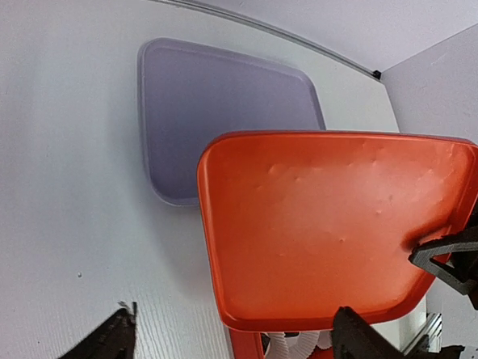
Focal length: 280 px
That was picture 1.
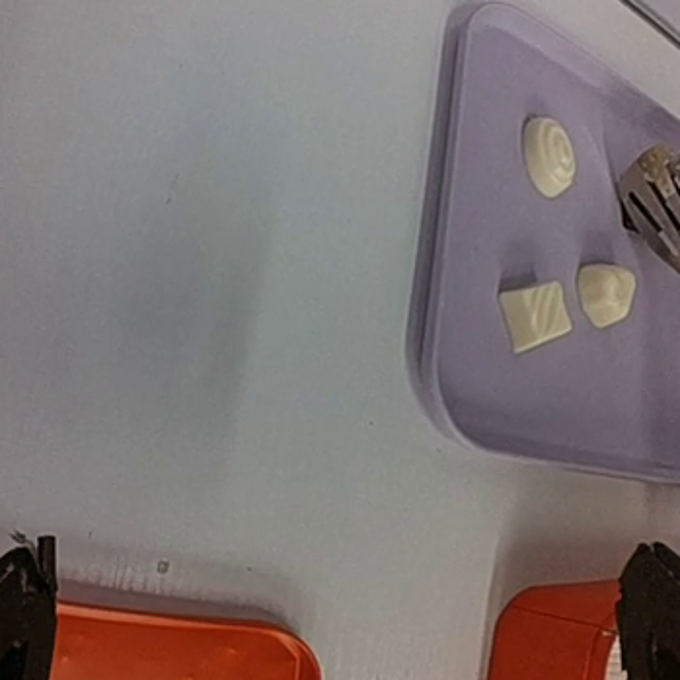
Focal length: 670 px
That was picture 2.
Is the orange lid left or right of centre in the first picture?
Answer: right
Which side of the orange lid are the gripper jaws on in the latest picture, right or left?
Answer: right
